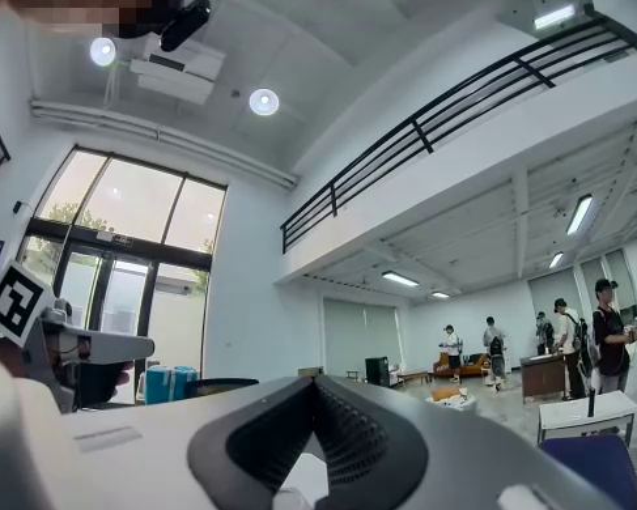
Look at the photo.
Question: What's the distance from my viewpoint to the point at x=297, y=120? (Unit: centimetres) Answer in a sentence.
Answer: The point at x=297, y=120 sits about 375 centimetres away.

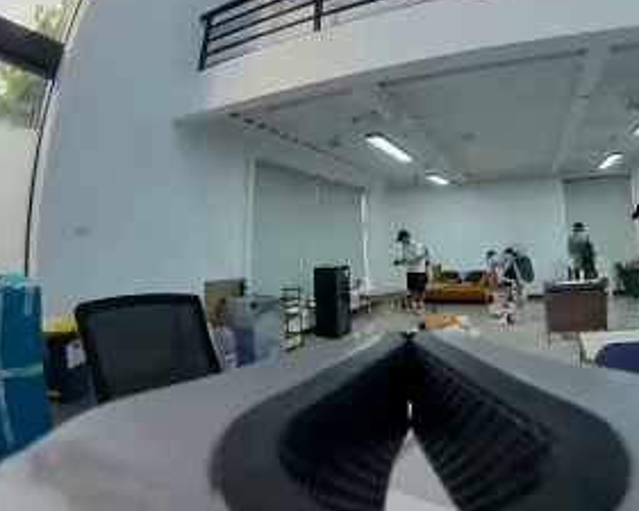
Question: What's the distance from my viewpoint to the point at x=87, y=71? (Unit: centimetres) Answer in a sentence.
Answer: The point at x=87, y=71 sits about 246 centimetres away.

